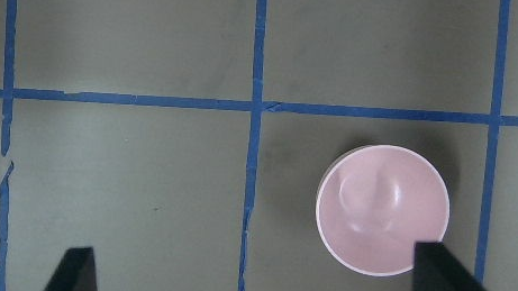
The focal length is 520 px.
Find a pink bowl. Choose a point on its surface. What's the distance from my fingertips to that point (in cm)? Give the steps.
Where the fingertips would meet: pixel (251, 257), depth ≈ 16.0 cm
Pink bowl: pixel (383, 201), depth ≈ 51.7 cm
Forward = object depth - fingertip depth = 51.7 - 16.0 = 35.7 cm
Right of the fingertips ≈ 15.8 cm
Down from the fingertips ≈ 7.4 cm
Distance = √(forward² + right² + down²) = √(35.7² + 15.8² + 7.4²) = 39.7 cm
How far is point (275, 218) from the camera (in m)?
0.520
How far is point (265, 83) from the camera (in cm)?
51.2
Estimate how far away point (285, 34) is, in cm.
50.9
